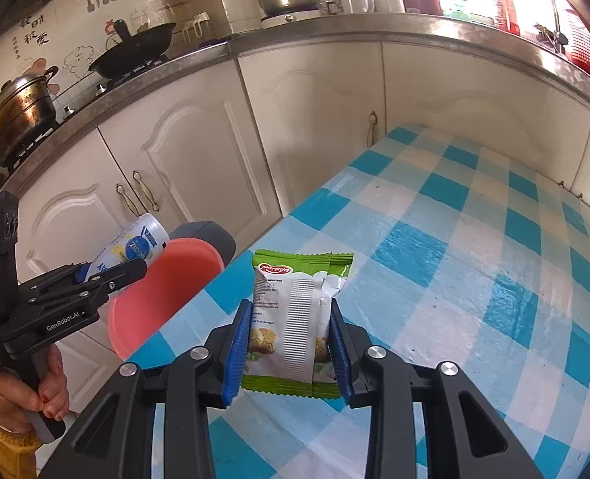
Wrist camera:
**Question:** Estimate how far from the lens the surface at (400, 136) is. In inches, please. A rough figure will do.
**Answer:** 14 inches

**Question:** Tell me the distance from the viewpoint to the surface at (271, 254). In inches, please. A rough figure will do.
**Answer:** 5 inches

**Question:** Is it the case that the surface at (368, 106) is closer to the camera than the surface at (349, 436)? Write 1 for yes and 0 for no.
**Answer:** 0

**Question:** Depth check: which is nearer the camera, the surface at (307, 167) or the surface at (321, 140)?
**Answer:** the surface at (321, 140)

